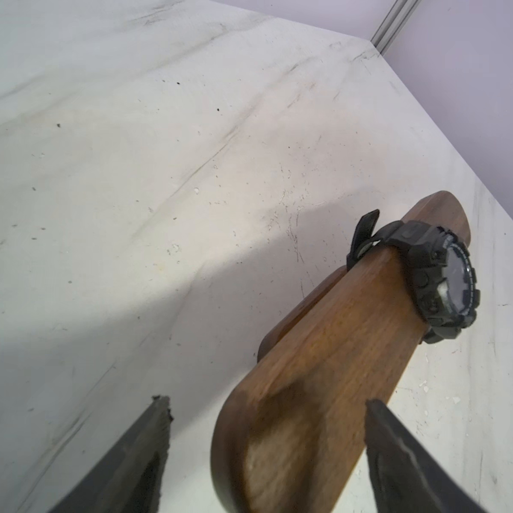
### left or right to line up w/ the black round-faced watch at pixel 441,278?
right

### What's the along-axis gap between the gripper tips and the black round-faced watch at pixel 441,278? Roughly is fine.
0.07 m

